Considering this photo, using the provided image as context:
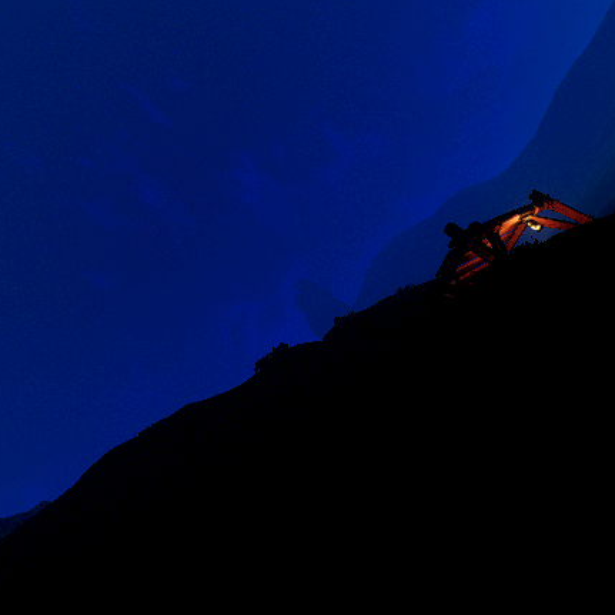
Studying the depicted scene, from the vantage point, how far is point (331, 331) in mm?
16370

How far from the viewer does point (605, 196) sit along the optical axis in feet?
189

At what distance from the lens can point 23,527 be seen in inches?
391

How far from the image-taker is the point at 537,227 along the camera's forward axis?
11723 millimetres
